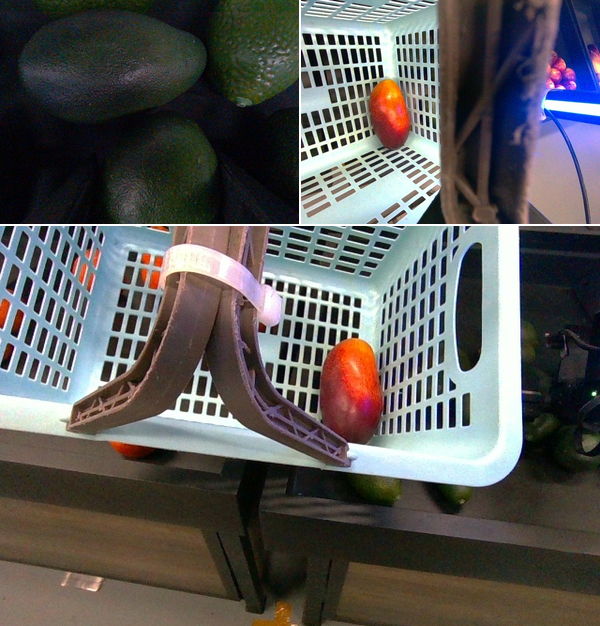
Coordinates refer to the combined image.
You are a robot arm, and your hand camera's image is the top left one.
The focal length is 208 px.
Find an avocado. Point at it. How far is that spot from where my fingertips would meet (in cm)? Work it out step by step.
Where the fingertips would meet: pixel (148, 158), depth ~ 10.0 cm
Avocado: pixel (112, 64), depth ~ 8.1 cm
Ahead = object depth - fingertip depth = 8.1 - 10.0 = -1.9 cm
Right of the fingertips ~ -1.6 cm
Down from the fingertips ~ -4.1 cm
Total distance = sqrt(ahead**2 + right**2 + down**2) = sqrt((-1.9)**2 + (-1.6)**2 + (-4.1)**2) = 4.8 cm
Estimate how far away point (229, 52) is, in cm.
10.0
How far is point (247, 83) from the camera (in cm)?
9.9
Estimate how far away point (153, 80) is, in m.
0.09
